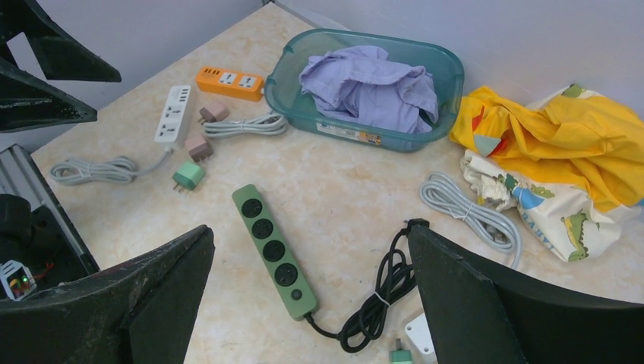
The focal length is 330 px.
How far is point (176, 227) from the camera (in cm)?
59.9
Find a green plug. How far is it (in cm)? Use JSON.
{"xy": [188, 176], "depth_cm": 61.7}
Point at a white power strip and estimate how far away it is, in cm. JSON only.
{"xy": [171, 134], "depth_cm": 66.9}
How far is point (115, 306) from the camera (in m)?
0.074
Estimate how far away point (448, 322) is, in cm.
10.5
